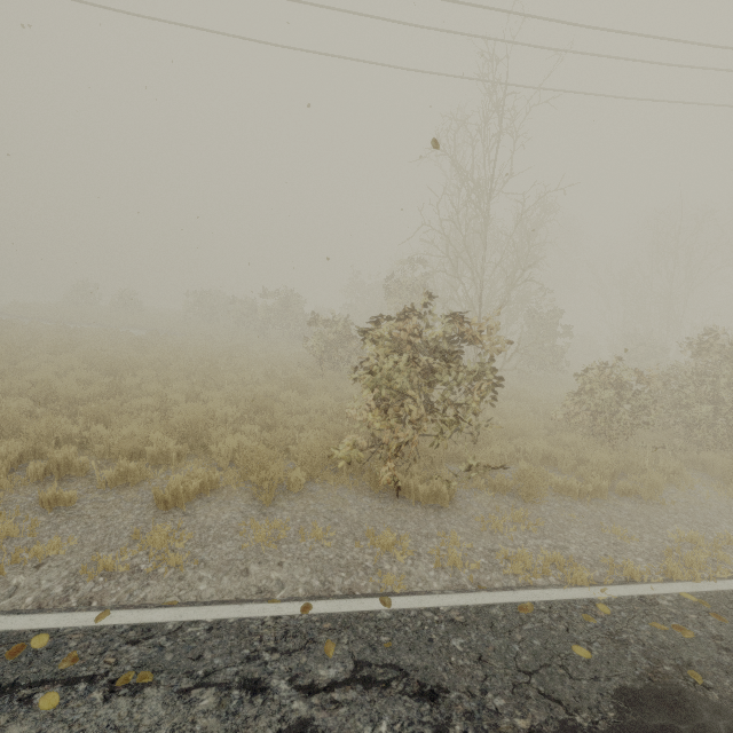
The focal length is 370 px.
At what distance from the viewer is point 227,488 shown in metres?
5.75

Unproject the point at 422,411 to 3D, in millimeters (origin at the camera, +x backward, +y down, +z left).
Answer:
(-5402, 667, -819)

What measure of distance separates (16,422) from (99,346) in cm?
936

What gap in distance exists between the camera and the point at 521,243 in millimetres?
17078

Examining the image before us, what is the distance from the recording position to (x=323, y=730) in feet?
8.06

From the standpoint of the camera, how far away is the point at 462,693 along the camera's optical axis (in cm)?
279

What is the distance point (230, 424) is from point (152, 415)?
169 centimetres

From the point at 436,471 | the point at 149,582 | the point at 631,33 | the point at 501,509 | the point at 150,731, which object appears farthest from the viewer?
the point at 631,33

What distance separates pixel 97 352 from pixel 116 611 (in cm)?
1253

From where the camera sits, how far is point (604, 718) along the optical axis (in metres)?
2.71

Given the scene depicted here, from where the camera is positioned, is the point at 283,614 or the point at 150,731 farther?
the point at 283,614

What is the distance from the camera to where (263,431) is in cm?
784

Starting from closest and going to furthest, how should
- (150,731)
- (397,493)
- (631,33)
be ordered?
(150,731) → (397,493) → (631,33)

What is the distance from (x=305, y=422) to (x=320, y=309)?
27.8 metres

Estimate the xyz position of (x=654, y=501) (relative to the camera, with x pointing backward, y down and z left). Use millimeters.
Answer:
(-6824, 2506, -5363)

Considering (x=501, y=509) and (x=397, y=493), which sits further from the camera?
(x=501, y=509)

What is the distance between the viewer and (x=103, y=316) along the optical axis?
2827 cm

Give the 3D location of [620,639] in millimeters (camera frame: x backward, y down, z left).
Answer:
(-3449, 2571, -2388)

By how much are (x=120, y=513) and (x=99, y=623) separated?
2.03 meters

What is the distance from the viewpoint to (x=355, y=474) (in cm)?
650

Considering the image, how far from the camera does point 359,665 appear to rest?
294cm

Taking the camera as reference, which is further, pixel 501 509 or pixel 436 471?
pixel 436 471
